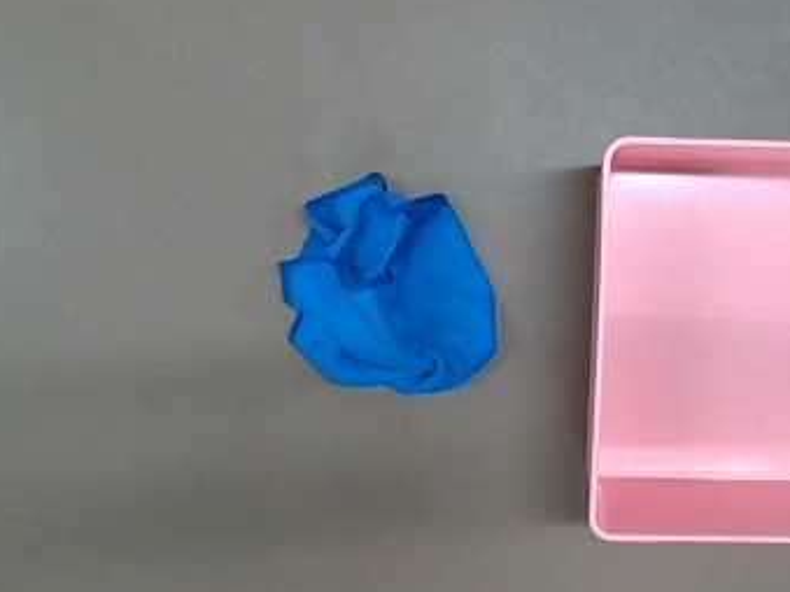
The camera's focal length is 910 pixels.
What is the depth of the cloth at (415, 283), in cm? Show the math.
Real size ≈ 14.3 cm
Opposite edges: (283, 283), (490, 283)
Apparent size = 490 − 283 = 207 px
Distance = focal length × real size ÷ apparent size = 910 × 14.3 ÷ 207 = 62.9 cm
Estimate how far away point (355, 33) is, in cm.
60.3
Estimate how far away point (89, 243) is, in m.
0.63
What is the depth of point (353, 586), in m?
0.67
